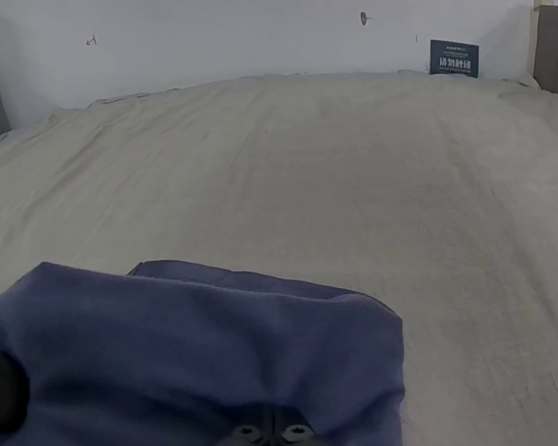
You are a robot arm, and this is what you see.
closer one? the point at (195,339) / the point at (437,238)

point at (195,339)

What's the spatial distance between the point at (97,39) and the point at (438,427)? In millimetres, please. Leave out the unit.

1441

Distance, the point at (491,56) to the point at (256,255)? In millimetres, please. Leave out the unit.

1192

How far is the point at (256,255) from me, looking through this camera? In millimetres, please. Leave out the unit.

214

